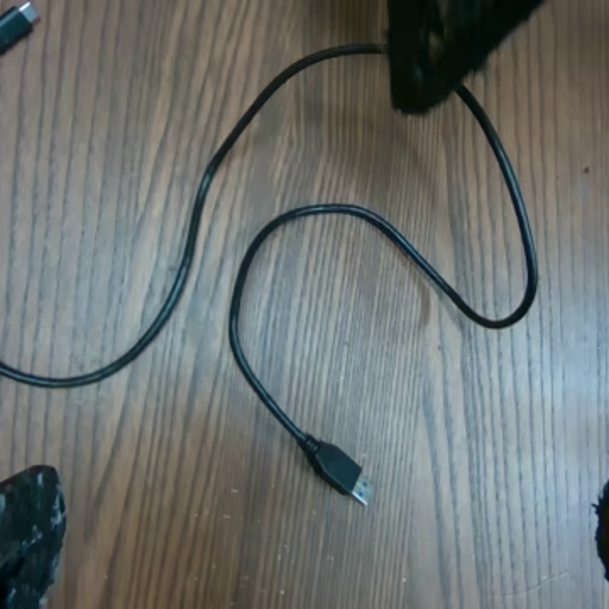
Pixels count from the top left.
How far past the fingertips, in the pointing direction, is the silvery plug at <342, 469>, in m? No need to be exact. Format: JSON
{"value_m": 0.14}
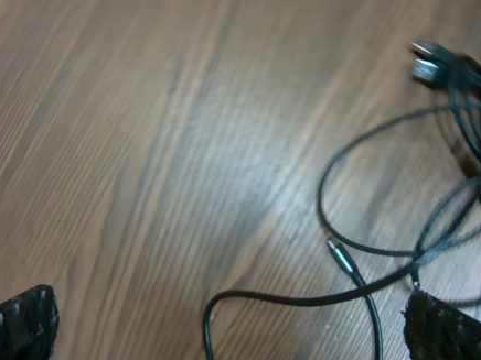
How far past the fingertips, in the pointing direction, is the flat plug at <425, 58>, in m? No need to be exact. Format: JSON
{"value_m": 0.23}
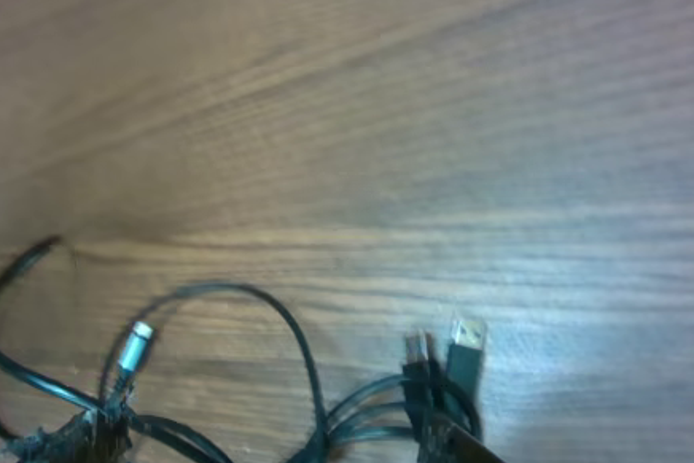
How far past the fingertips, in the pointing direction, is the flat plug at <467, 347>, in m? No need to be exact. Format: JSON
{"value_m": 0.12}
